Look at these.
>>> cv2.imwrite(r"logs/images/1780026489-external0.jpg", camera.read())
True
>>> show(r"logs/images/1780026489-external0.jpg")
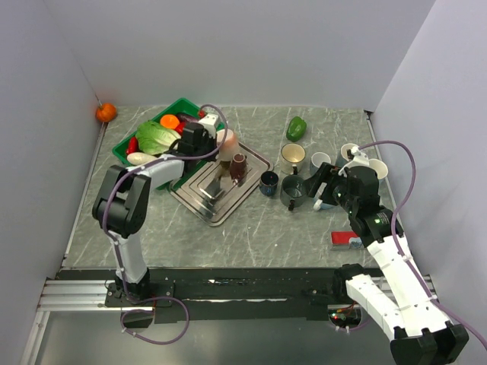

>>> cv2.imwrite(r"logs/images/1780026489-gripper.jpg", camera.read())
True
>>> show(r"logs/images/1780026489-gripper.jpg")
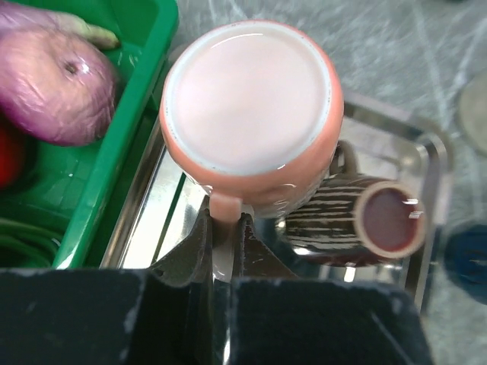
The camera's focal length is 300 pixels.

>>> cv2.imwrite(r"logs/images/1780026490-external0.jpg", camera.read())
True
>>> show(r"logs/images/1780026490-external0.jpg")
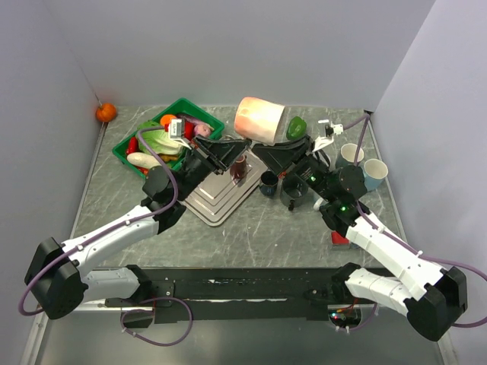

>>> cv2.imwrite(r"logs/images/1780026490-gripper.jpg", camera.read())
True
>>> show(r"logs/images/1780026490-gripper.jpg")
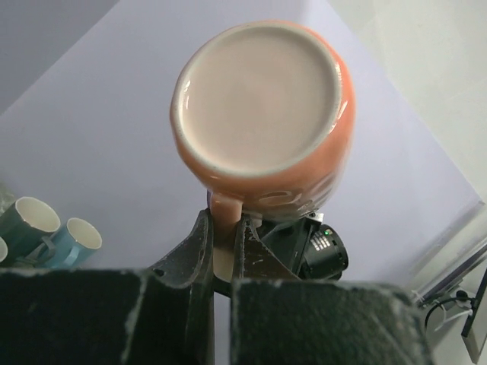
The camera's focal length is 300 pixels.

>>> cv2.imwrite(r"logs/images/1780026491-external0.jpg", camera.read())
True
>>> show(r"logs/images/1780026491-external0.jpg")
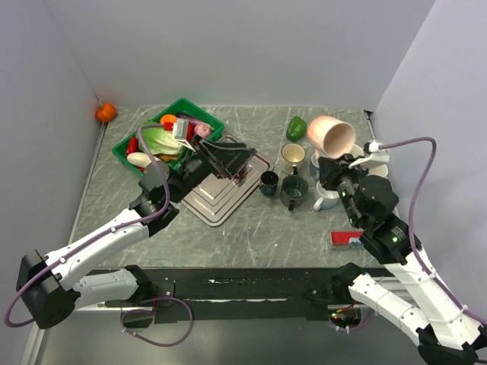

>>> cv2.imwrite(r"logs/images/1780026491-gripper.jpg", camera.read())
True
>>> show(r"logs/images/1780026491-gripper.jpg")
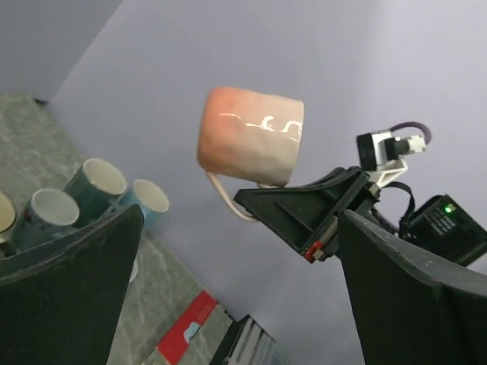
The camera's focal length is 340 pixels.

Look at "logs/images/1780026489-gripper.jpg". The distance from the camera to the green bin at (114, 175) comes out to 6.8 inches.
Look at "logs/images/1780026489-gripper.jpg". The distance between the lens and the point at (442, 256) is 10.0 inches.
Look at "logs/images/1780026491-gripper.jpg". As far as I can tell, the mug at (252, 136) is 11.9 inches from the camera.
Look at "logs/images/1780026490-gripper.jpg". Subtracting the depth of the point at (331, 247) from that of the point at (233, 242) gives -8.5 inches.
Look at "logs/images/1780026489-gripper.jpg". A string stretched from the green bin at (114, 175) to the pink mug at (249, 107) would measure 4.0 inches.
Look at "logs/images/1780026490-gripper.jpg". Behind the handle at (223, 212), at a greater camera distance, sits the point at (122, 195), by 24.1 inches.
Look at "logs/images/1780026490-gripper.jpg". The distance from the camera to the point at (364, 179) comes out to 29.2 inches.
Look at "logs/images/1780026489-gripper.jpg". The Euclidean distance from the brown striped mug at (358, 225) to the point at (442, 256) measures 6.1 inches.
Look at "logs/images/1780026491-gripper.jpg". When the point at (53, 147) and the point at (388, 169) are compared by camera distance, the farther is the point at (53, 147).
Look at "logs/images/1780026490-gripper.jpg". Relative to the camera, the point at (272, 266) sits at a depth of 3.3 inches.
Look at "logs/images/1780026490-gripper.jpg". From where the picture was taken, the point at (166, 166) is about 28.8 inches away.
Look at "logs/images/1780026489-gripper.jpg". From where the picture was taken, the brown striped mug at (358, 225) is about 6.1 inches away.
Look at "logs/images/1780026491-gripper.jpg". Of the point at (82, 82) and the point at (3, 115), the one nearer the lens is the point at (3, 115).
